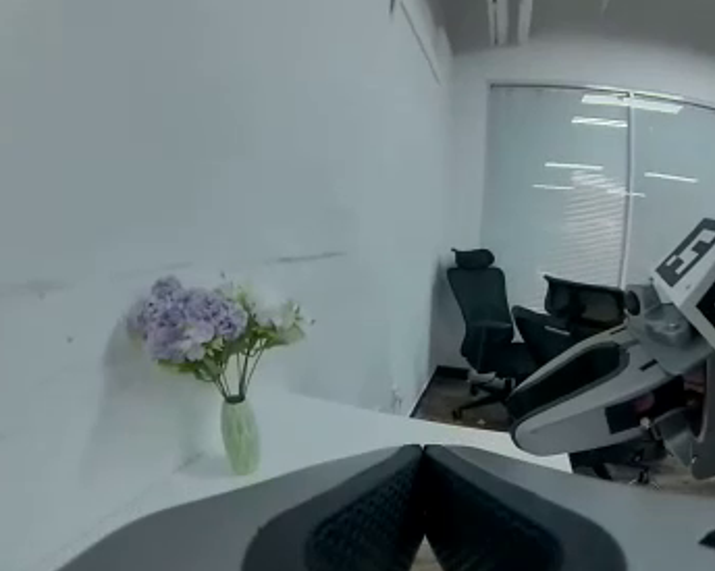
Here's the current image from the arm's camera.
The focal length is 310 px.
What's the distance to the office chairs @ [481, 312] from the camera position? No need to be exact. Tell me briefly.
The office chairs @ [481, 312] sits 165 centimetres from the camera.
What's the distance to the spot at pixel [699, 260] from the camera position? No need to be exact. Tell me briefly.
The spot at pixel [699, 260] sits 11 centimetres from the camera.
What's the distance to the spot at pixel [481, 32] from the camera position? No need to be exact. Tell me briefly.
The spot at pixel [481, 32] sits 172 centimetres from the camera.
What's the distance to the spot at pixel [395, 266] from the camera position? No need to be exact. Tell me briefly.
The spot at pixel [395, 266] sits 124 centimetres from the camera.
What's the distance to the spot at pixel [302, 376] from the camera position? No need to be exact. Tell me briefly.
The spot at pixel [302, 376] sits 73 centimetres from the camera.
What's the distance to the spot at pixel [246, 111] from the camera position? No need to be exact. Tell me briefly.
The spot at pixel [246, 111] sits 51 centimetres from the camera.
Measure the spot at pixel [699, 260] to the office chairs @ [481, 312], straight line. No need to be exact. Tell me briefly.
As the crow flies, the spot at pixel [699, 260] to the office chairs @ [481, 312] is 164 centimetres.
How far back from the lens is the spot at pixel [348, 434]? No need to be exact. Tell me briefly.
The distance from the camera to the spot at pixel [348, 434] is 54 centimetres.
